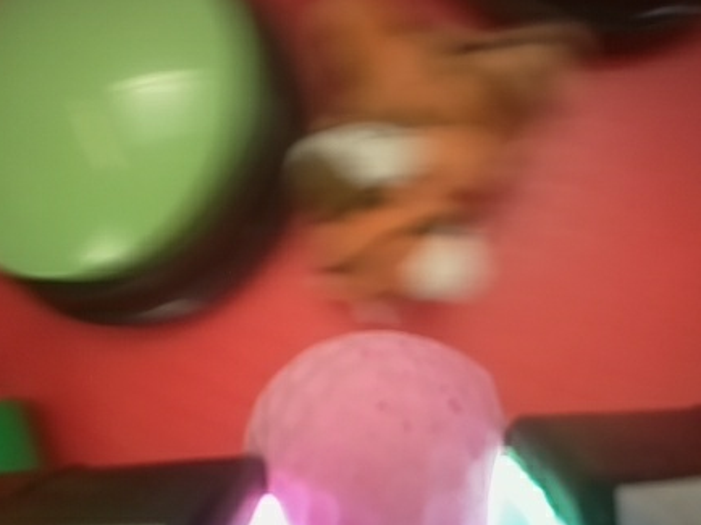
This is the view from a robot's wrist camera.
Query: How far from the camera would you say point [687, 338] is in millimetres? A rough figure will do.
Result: approximately 114 mm
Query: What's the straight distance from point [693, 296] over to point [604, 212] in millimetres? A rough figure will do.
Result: approximately 28 mm
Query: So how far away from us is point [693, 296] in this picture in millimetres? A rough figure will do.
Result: approximately 115 mm
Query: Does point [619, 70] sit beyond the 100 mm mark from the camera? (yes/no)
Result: yes
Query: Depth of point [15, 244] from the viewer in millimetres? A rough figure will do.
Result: approximately 113 mm
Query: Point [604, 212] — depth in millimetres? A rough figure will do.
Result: approximately 121 mm
